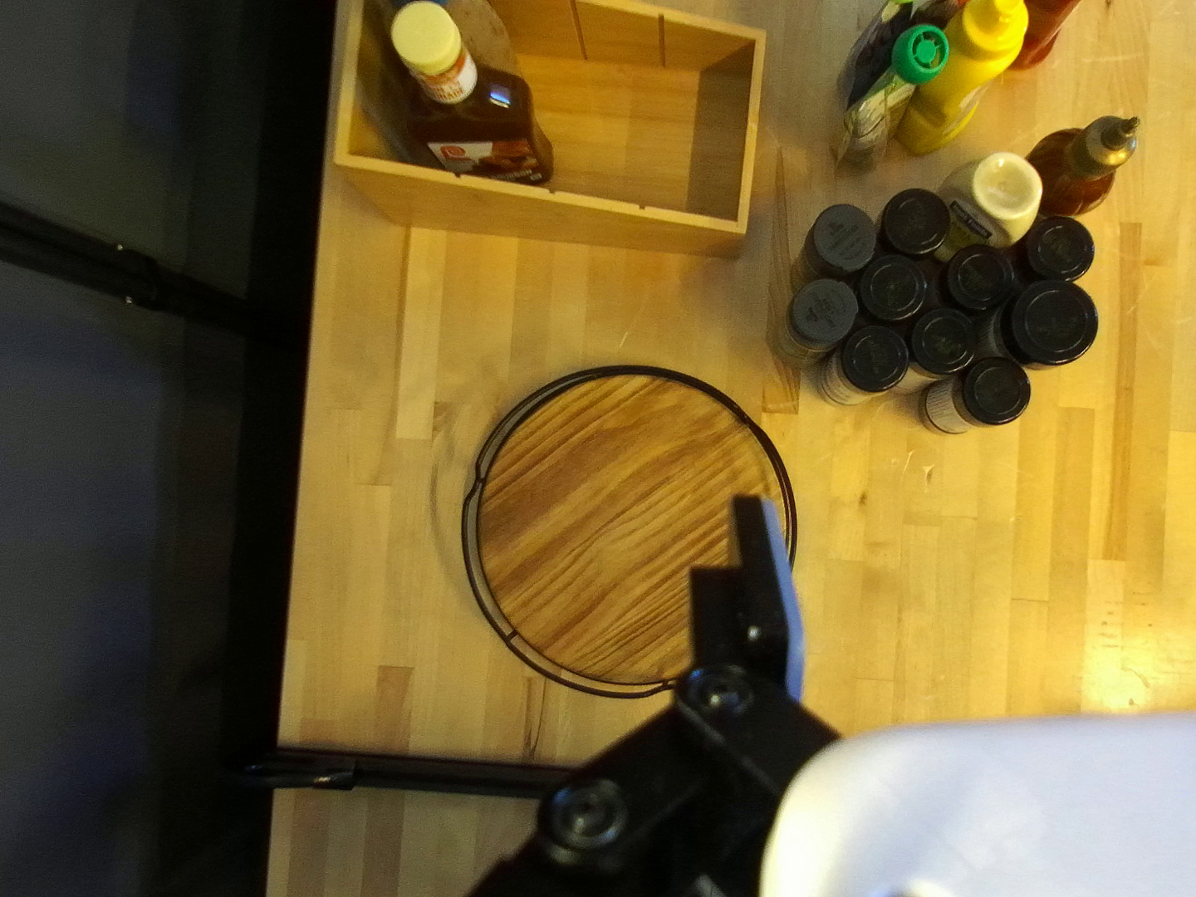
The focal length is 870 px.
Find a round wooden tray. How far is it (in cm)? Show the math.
Location: (622, 456)
Opposite edges: (505, 640), (728, 398)
Apparent size = √((728 - 505)² + (640 - 398)²) = 329 px
Actual size ≈ 24.5 cm
Distance = focal length × actual size / apparent size = 870 × 24.5 / 329 = 64.8 cm
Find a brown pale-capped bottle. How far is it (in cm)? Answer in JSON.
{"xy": [1075, 157], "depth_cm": 53.6}
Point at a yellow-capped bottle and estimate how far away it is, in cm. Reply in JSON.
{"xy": [943, 100], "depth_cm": 59.0}
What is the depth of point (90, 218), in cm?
66.6
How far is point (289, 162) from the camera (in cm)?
93.9
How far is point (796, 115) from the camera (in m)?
0.678
